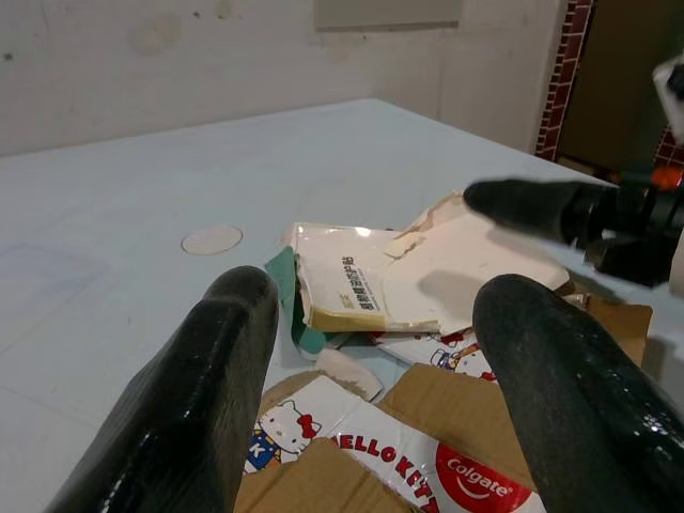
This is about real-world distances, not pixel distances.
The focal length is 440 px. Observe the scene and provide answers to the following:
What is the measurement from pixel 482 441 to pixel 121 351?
19.8 cm

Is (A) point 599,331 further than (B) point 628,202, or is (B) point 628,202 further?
(B) point 628,202

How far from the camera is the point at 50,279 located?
312mm

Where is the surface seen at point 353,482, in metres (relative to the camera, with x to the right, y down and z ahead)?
(0.003, 0.086, 0.166)

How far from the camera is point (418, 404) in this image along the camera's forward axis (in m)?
0.199

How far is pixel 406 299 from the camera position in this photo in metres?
0.269

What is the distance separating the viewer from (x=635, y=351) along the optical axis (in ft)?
0.675

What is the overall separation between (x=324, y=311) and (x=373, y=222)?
0.523 feet

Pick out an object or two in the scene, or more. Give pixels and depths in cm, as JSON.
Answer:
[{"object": "printed toothpaste carton", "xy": [418, 460], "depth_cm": 17.6}]

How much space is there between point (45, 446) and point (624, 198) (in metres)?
0.288

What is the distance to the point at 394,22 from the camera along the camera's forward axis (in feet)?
2.646

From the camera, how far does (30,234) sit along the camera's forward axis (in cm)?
37.7

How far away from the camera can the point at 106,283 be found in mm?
305

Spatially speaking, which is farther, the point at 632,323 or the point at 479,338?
the point at 632,323

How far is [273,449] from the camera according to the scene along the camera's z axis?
18.2cm

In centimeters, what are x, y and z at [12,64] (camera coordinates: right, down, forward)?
(-43.9, -25.7, 55.9)
